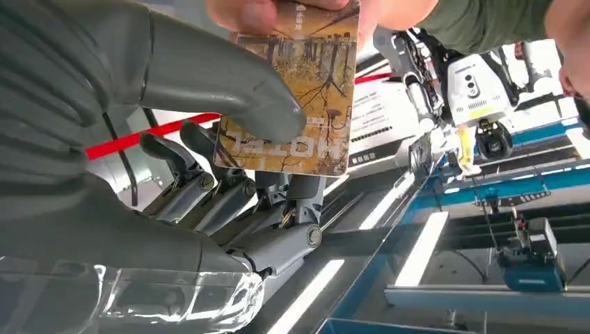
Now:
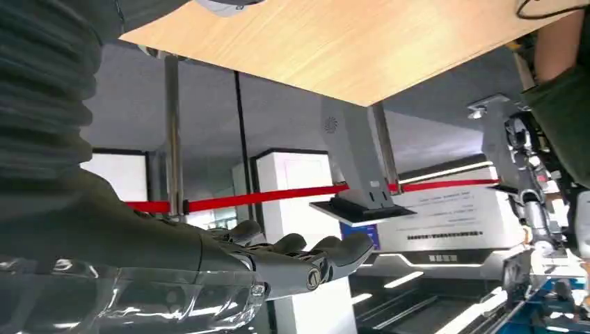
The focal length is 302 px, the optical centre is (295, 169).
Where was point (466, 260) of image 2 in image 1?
[382, 155]
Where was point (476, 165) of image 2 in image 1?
[378, 65]
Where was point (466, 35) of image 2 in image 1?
out of view
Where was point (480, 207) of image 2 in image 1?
[386, 104]
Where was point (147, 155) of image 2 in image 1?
out of view
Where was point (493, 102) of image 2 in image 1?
out of view
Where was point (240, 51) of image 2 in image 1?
out of view
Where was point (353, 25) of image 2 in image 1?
out of view
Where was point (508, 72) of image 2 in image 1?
out of view
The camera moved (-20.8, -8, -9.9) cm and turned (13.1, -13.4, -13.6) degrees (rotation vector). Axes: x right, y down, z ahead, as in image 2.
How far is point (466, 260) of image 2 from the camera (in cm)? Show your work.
In image 1: (382, 155)
Lens distortion: small
Corrected for the turn = (382, 155) rotated by (-13.1, 13.4, 13.6) degrees = (461, 260)
Disparity in x = 461 - 466 = -5 px, too small to triangulate
Depth ≈ 691.1 cm
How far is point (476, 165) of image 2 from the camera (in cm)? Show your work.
In image 1: (378, 65)
Lens distortion: small
Corrected for the turn = (378, 65) rotated by (-13.1, 13.4, 13.6) degrees = (471, 163)
Disparity in x = 471 - 476 = -5 px, too small to triangulate
Depth ≈ 648.1 cm
